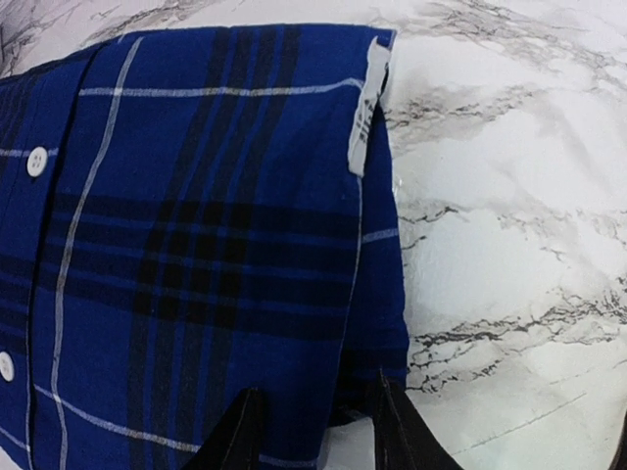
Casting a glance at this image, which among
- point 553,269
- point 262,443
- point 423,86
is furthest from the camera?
point 423,86

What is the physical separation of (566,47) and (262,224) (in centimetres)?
19.1

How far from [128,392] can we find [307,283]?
2.92 inches

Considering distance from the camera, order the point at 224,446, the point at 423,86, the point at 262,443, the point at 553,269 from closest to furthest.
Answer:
the point at 224,446
the point at 262,443
the point at 553,269
the point at 423,86

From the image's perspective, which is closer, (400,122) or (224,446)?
(224,446)

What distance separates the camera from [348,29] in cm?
11.0

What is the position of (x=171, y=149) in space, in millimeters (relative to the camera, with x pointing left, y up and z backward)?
(47, 29, -111)

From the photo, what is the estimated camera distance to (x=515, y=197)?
120 millimetres

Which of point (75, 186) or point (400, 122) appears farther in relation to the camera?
point (400, 122)

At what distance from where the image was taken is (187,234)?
105 millimetres

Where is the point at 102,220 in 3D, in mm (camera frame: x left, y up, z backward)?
(75, 4, -110)

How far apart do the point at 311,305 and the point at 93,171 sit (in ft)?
0.317

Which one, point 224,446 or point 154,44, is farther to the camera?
point 154,44

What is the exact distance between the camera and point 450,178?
12.7cm

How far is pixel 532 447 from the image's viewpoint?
0.097 metres

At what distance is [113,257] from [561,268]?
17.4cm

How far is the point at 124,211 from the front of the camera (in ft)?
0.358

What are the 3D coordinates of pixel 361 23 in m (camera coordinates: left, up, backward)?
(-0.030, 0.110, -0.152)

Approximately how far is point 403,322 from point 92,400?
118mm

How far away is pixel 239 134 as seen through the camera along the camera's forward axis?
0.108 meters

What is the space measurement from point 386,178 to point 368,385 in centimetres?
7.1

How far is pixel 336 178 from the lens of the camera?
0.332 feet

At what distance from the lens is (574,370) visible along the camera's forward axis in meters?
0.100
